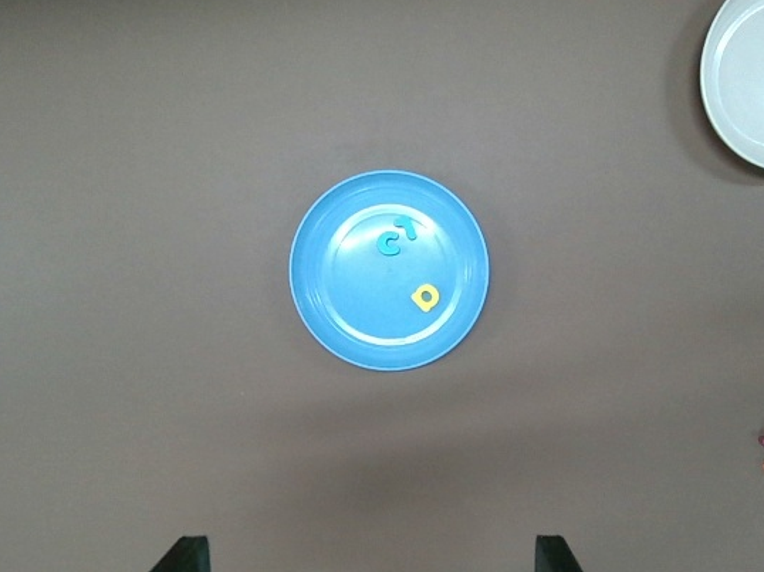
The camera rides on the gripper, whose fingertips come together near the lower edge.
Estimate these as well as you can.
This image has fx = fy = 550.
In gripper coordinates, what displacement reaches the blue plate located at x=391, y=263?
left: 0.009 m, then up: 0.105 m, then forward: 0.407 m
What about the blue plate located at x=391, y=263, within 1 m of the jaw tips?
yes
